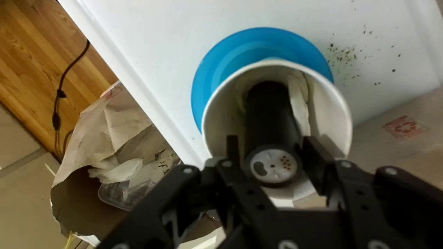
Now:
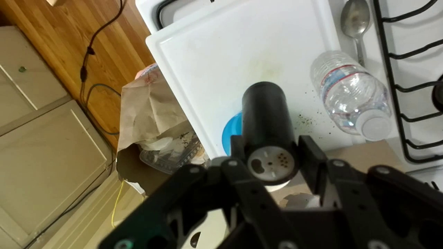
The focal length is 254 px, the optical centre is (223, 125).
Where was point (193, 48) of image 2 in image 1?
out of view
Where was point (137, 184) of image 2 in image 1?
[93, 237]
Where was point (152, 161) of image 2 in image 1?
[120, 200]
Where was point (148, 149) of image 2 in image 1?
[109, 181]
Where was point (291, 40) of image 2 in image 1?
out of view
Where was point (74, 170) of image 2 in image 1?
[51, 236]
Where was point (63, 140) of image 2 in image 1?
[36, 201]
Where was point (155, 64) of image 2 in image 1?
[120, 80]
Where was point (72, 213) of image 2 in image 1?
out of view
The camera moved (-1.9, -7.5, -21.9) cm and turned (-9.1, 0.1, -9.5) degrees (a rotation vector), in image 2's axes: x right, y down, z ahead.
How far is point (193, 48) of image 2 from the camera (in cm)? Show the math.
Same point in image 1: out of view, so can't triangulate
Estimated depth ≈ 42.5 cm
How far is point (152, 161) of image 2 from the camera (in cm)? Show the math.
Same point in image 1: (120, 200)
Lens distortion: small
Without the rotation = (120, 200) rotated by (9.1, -0.1, 9.5) degrees = (115, 141)
Shift in x = 115 - 152 = -37 px
Pixels from centre = 115 - 223 = -108 px
Depth = (focal length * move right - pixels from centre * move ahead) / shift = (254 * (-1.9) - (-108) * (-21.9)) / (-37) = (-482.6 - 2365.2) / (-37) = -2847.8 / (-37) = 77.0 cm
